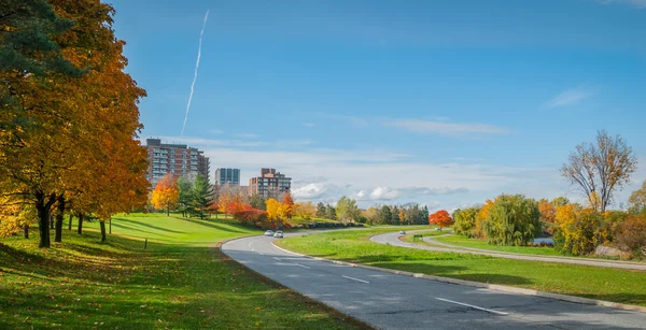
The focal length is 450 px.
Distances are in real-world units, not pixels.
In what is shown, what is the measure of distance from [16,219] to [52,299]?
17736 mm

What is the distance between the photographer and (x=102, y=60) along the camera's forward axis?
1460 centimetres

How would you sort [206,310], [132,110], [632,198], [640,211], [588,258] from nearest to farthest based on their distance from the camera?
1. [206,310]
2. [132,110]
3. [588,258]
4. [640,211]
5. [632,198]

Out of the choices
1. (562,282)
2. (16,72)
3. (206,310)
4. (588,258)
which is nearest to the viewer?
(206,310)

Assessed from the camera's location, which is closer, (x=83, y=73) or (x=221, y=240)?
(x=83, y=73)

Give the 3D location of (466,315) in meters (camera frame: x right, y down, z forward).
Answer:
(3.56, 3.73, 11.09)

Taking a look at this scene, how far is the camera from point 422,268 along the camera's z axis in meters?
24.1

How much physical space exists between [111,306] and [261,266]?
53.0 ft

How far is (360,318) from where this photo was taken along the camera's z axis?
1066 cm

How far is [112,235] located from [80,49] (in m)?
39.4

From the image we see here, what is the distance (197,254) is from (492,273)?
23218 mm

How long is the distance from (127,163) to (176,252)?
44.7ft

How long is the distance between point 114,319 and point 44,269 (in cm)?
1005

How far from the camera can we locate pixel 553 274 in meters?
20.6

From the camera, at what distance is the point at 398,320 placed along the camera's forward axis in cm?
1038

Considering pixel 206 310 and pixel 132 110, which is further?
pixel 132 110

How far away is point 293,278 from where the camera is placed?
19.7m

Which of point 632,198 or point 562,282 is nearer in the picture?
point 562,282

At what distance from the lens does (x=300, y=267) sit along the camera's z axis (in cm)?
2631

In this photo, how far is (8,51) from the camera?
930 centimetres

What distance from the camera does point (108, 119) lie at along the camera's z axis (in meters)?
18.1

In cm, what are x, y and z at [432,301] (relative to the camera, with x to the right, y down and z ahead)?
(323, 404, 1324)

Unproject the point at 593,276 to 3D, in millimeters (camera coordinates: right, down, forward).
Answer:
(12189, 5040, 20156)
